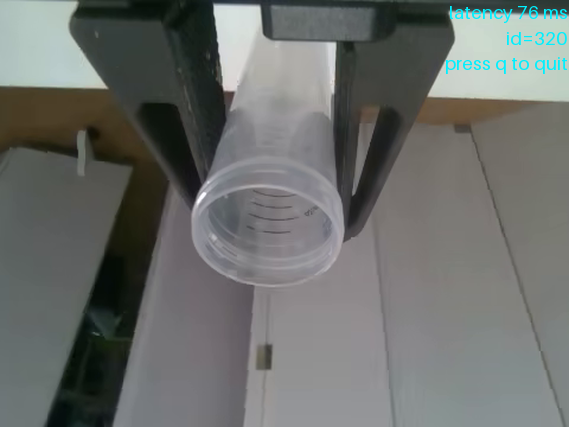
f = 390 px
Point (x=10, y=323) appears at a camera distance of 1134 mm.
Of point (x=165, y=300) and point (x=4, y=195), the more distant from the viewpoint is point (x=4, y=195).
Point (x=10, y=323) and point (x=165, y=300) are 570 mm apart.
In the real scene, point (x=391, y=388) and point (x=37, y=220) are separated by 1212 mm, point to point.
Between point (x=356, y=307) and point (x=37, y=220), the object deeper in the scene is point (x=37, y=220).
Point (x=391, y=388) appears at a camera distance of 889 mm.
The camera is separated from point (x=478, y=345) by 935 mm.
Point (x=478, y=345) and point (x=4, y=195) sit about 1532 mm from each other.
